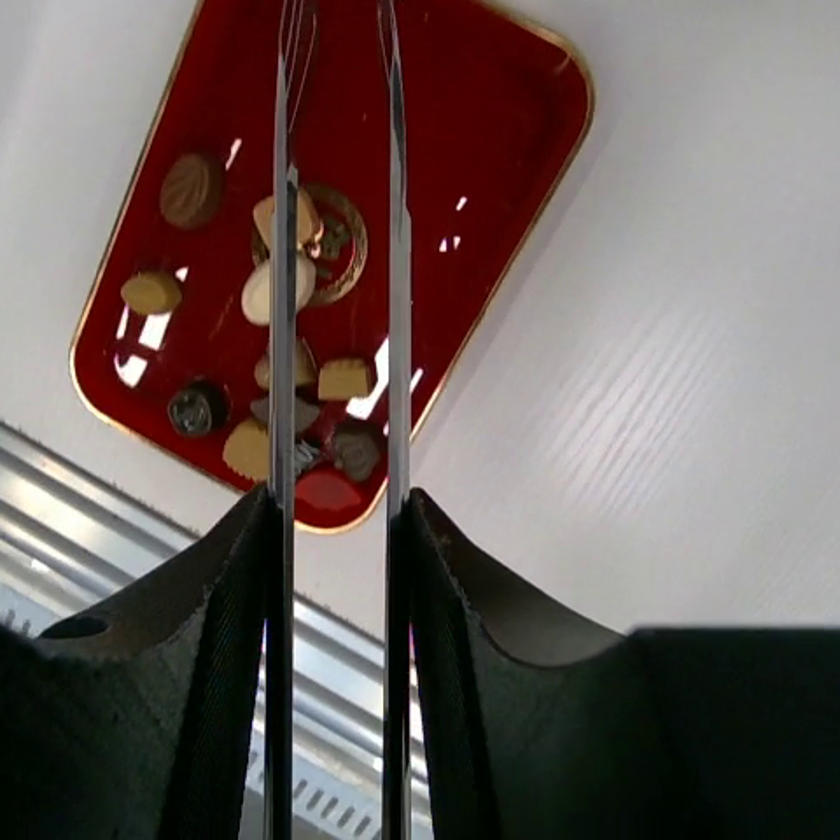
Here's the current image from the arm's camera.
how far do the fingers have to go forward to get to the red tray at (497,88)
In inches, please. The red tray at (497,88) is 8.2in ahead.
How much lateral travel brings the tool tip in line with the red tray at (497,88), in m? About 0.063m to the right.
